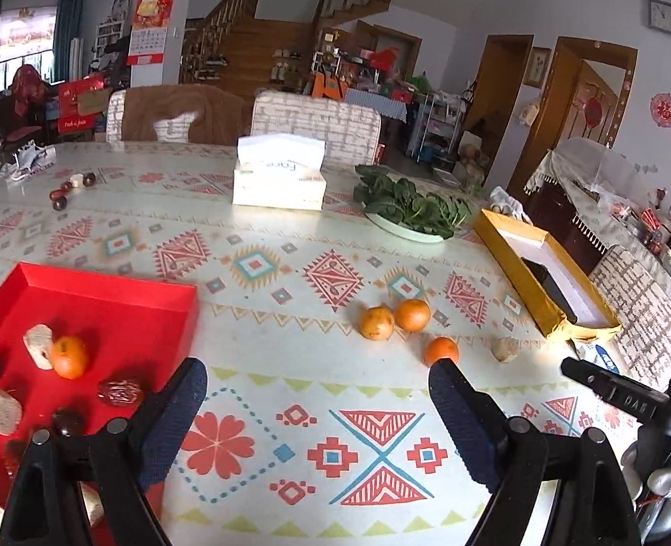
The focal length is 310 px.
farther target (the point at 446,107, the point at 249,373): point at 446,107
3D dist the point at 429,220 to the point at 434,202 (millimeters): 52
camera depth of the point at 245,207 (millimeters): 440
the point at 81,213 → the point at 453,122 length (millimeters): 4135
